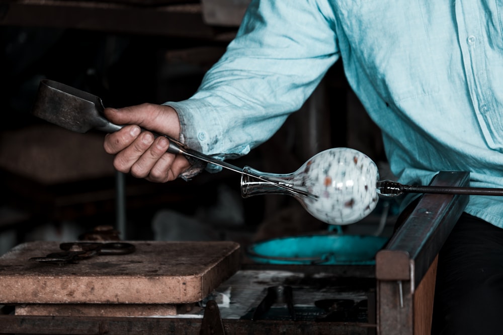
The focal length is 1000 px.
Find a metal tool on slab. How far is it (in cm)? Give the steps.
Pixel: (84, 252)
Opposite edges: (29, 259), (134, 246)
Apparent size = √((134 - 29)² + (259 - 246)²) = 106 px
Physical size ≈ 13.7 cm
Distance = focal length × physical size / apparent size = 1000 × 13.7 / 106 = 129.2 cm
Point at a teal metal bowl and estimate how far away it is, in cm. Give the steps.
Pixel: (318, 250)
Opposite edges: (246, 252), (383, 246)
Apparent size = √((383 - 246)² + (252 - 246)²) = 137 px
Physical size ≈ 24.0 cm
Distance = focal length × physical size / apparent size = 1000 × 24.0 / 137 = 175.2 cm
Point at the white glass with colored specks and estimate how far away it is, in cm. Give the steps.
Pixel: (324, 185)
Opposite edges: (241, 182), (375, 188)
Apparent size = √((375 - 241)² + (188 - 182)²) = 134 px
Physical size ≈ 14.3 cm
Distance = focal length × physical size / apparent size = 1000 × 14.3 / 134 = 106.7 cm
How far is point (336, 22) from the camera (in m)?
1.382
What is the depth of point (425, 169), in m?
1.343
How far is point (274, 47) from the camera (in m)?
1.362
